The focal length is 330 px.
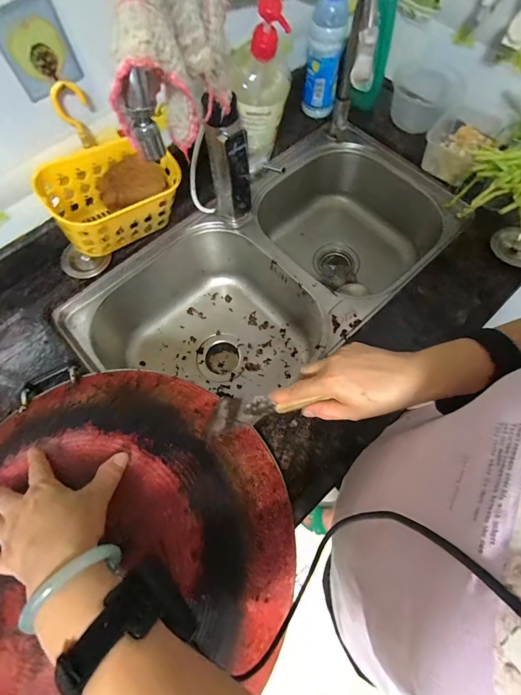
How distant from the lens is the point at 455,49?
0.70m

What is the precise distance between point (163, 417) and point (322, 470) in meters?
0.22

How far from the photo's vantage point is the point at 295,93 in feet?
2.32

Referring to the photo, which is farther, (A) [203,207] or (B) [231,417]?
(A) [203,207]

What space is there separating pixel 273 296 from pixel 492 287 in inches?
16.38

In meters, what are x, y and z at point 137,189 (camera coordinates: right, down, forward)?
(-0.196, -0.253, 0.530)

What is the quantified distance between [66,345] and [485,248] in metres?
0.75

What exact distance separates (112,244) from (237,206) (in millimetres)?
229

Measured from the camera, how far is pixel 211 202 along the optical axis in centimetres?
68.5

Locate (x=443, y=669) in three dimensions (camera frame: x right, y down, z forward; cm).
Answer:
(8.8, 15.4, 15.8)

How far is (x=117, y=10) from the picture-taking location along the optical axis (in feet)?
0.80

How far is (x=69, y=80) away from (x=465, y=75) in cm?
77.1

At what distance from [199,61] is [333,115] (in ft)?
1.62

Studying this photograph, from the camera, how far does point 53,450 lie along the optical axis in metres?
0.37

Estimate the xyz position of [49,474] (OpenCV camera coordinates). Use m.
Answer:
(-0.201, 0.121, 0.315)

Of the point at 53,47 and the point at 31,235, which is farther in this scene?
the point at 31,235

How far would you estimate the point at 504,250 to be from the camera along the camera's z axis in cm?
59.6

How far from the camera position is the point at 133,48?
254mm

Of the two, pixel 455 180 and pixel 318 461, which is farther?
pixel 455 180

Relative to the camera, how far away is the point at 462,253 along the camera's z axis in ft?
1.96

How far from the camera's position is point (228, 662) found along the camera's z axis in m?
0.33

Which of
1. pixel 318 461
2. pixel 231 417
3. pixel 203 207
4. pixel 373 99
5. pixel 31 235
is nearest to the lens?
pixel 231 417

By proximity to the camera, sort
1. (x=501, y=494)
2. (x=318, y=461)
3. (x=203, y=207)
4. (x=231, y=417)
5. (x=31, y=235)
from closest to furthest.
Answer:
(x=501, y=494)
(x=231, y=417)
(x=318, y=461)
(x=31, y=235)
(x=203, y=207)
